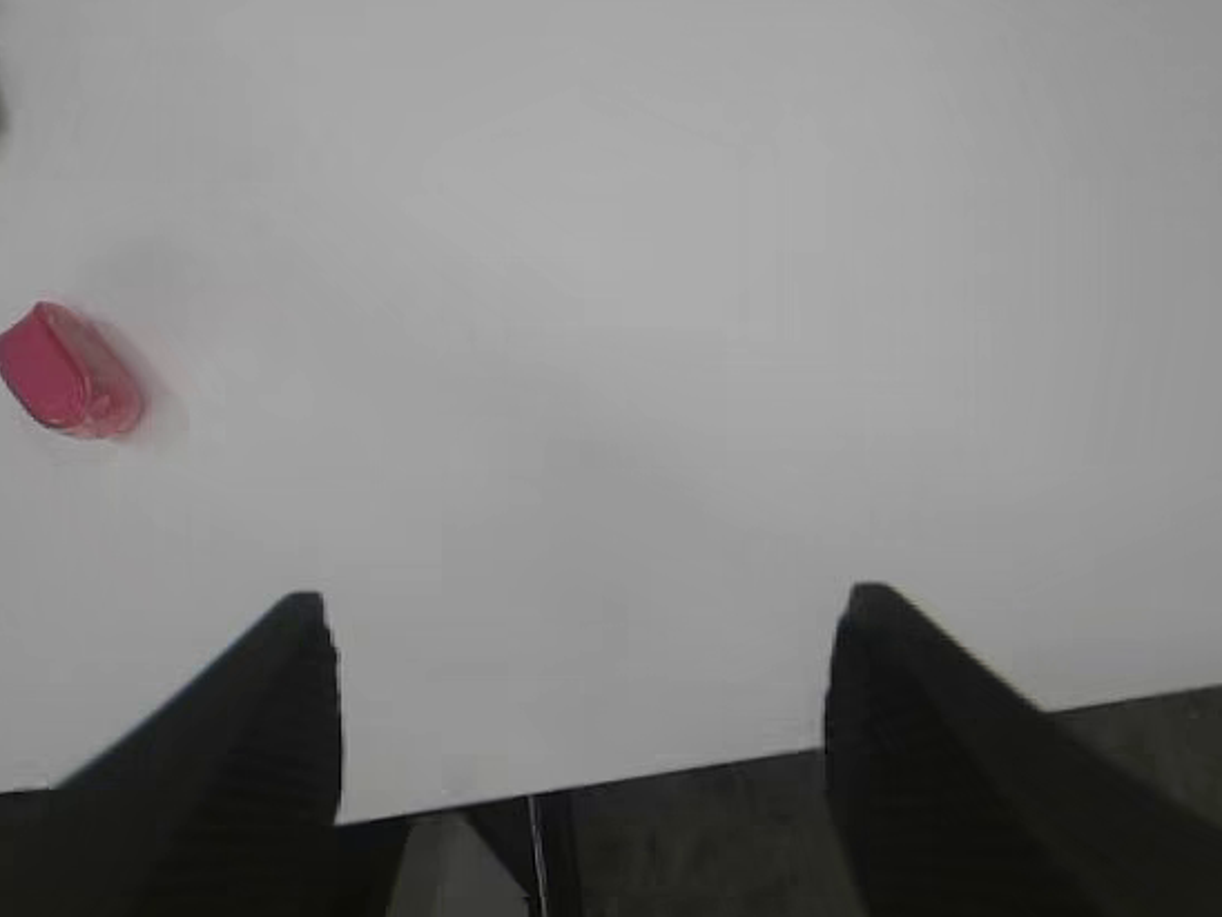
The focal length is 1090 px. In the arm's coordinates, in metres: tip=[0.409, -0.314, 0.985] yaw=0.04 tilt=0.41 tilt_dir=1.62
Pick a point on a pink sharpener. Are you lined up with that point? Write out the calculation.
Pink sharpener: at (68, 367)
Where the gripper would land: (567, 467)
Error right in the image ≈ -0.133 m
Error up in the image ≈ 0.031 m
Image right, in the arm's axes = (cos(yaw), sin(yaw)) = (cos(0.04), sin(0.04)) = (0.999, 0.040)
Image up, in the arm's axes = (-sin(yaw), cos(yaw)) = (-0.040, 0.999)
Move = error right × image right + error up × image up = -0.133 × (0.999, 0.040) + 0.031 × (-0.040, 0.999) = (-0.134, 0.026) m
New position = tip + move = (0.409, -0.314) + (-0.134, 0.026) = (0.275, -0.288) m
Length of the move = √((-0.134)² + 0.026²) = 0.136 m
Lined up (within 0.02 m)? 0.136 ≥ 0.02, so no
